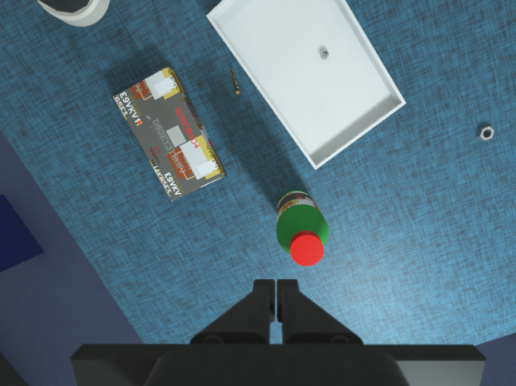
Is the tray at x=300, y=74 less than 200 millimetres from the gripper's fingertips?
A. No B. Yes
A
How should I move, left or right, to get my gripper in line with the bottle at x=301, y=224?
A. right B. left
A
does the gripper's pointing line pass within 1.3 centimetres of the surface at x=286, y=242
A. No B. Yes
A
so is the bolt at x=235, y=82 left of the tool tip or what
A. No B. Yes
B
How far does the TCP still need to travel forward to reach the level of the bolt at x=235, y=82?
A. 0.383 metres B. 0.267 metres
B
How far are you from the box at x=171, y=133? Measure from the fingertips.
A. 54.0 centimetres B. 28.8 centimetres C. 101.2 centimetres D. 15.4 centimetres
B
